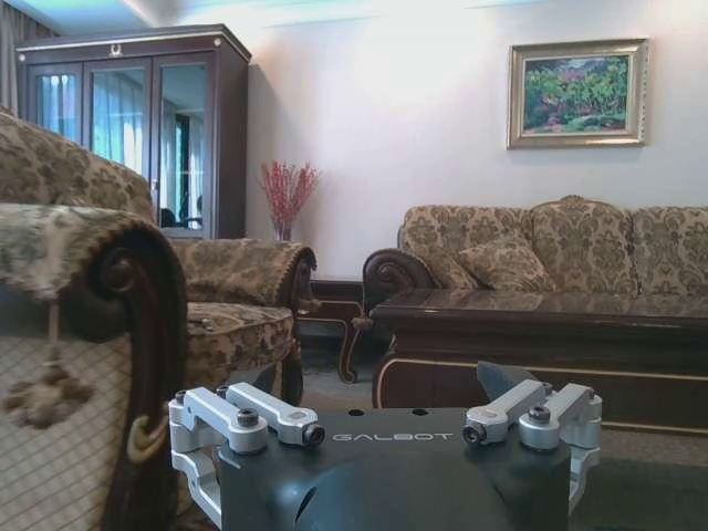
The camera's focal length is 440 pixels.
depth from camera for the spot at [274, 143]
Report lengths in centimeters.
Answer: 301.6 cm from the camera.
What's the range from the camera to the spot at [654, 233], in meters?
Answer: Roughly 2.295 m.
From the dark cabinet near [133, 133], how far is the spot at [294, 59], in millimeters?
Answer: Around 1187 mm.
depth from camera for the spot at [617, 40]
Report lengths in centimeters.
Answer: It's roughly 257.9 cm from the lens.
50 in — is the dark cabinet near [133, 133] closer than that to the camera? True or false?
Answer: false
